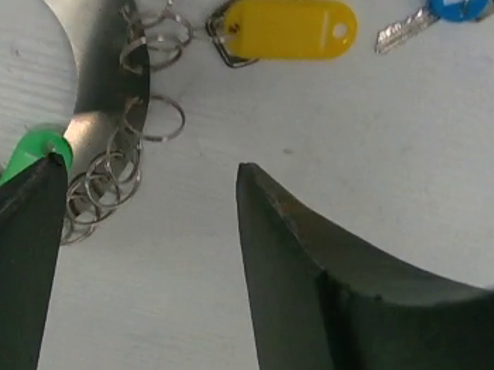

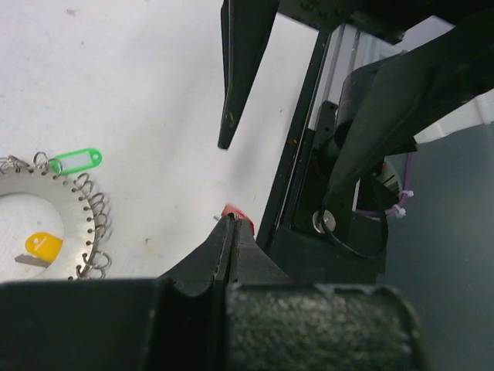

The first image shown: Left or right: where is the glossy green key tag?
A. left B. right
A
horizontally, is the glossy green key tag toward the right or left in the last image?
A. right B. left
B
